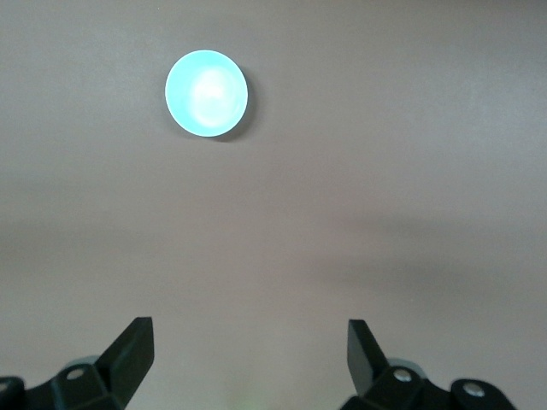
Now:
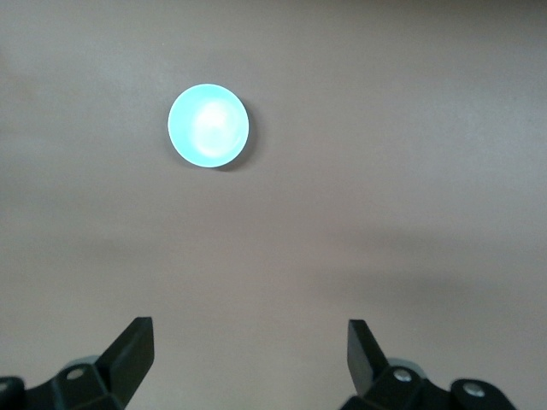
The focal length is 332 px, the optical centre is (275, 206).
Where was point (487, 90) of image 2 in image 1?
[492, 57]
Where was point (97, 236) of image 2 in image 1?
[95, 207]
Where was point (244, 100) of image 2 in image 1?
[242, 67]
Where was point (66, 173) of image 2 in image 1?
[62, 144]
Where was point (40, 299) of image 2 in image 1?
[41, 270]
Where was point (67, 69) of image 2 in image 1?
[60, 35]
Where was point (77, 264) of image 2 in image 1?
[76, 235]
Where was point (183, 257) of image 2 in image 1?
[182, 228]
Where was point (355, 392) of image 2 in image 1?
on the gripper
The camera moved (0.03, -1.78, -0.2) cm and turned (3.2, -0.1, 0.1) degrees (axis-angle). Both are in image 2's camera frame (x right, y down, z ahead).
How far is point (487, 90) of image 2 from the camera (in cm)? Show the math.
Same point in image 1: (492, 57)
Lens distortion: small
Corrected for the turn = (492, 57) rotated by (-3.2, 0.1, -0.1) degrees = (488, 78)
Parallax in y = 78 - 90 = -12 px
Pixels from centre = 78 - 206 = -128 px
Depth = (focal length * move down - pixels from centre * move ahead) / parallax = (332 * (-1.78) - (-128) * (-0.2)) / (-12) = (-590.96 - 25.6) / (-12) = -616.56 / (-12) = 51.4 cm
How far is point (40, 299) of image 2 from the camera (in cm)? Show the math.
Same point in image 1: (41, 270)
Lens distortion: small
Corrected for the turn = (41, 270) rotated by (-3.2, 0.1, -0.1) degrees = (39, 290)
Parallax in y = 290 - 299 = -9 px, too small to triangulate
Depth ≈ 58.7 cm
